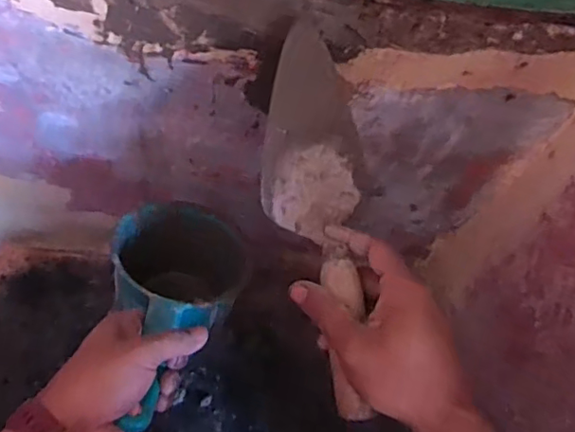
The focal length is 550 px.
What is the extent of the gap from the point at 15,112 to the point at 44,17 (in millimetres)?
157

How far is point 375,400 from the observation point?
1.257ft

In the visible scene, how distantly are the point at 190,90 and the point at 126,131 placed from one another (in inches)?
4.19

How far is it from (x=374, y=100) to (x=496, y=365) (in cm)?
34.9

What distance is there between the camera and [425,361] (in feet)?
1.218

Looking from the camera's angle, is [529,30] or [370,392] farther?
[529,30]

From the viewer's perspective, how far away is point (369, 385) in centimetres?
38.4

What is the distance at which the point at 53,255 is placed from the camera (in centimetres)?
87.6

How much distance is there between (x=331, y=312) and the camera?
40.6 cm

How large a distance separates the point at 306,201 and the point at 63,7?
257mm

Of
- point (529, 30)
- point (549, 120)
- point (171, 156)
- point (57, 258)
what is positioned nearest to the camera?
point (529, 30)

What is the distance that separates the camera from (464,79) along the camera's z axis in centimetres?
52.0

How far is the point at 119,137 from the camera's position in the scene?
603 mm

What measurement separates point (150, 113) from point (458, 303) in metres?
0.487

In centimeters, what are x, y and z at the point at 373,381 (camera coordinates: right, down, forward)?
(5.5, 11.0, 38.3)

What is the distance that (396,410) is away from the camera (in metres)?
0.378

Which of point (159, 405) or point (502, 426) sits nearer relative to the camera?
point (159, 405)

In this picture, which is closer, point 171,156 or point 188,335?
point 188,335

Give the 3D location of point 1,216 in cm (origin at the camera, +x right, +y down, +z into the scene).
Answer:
(-43.3, 0.1, 78.1)

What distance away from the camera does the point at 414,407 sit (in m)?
0.372

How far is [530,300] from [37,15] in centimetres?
56.9

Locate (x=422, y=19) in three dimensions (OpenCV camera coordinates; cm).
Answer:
(10.6, -16.0, 46.8)

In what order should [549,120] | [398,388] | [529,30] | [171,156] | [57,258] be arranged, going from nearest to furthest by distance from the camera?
[398,388]
[529,30]
[549,120]
[171,156]
[57,258]
